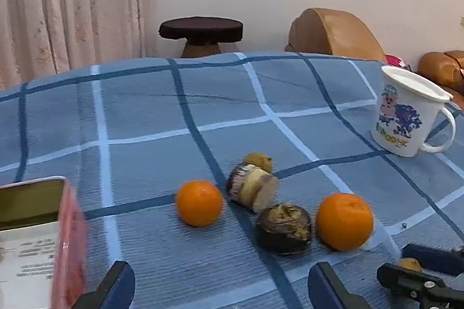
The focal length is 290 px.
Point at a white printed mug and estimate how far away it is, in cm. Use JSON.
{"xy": [409, 103], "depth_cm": 27.8}
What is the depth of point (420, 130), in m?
0.294
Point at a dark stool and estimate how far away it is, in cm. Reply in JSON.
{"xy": [205, 33], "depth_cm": 180.1}
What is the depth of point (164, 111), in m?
0.345
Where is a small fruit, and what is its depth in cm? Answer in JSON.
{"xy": [199, 199], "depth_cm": 21.3}
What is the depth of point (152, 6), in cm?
207.1
